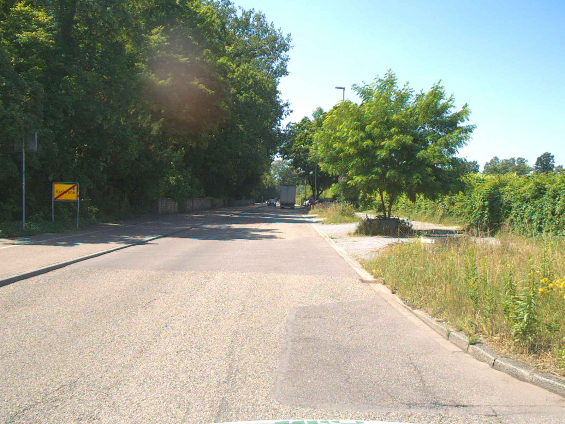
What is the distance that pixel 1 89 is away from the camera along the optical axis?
18.2 m

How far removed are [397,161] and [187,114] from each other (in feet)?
57.9

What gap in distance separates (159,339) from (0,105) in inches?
593

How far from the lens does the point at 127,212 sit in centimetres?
3440

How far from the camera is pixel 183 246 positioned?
1819cm

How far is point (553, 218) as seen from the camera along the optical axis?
18.1 meters

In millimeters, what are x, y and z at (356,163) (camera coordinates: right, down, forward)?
(2904, -1820, 22419)

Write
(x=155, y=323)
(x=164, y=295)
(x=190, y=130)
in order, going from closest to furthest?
(x=155, y=323)
(x=164, y=295)
(x=190, y=130)

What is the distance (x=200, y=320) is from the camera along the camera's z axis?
699 cm

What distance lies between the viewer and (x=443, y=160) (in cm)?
2483

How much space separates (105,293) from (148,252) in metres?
6.77

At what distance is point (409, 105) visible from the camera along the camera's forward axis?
81.0 feet

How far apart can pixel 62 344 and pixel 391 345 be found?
3346 mm

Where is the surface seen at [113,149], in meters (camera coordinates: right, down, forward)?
(-7.31, -2.59, 24.76)

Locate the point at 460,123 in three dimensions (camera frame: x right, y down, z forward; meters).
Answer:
(7.37, -3.49, 23.47)

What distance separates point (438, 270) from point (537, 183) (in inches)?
532

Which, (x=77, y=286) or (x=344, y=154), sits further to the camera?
(x=344, y=154)

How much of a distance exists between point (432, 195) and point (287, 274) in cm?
1266

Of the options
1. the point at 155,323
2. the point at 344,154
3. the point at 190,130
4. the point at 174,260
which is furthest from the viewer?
the point at 190,130

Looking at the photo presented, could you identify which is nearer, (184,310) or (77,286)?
(184,310)

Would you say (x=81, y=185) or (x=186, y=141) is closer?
(x=81, y=185)

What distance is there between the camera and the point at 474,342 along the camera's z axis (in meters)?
5.93

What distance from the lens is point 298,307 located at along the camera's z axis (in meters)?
8.02
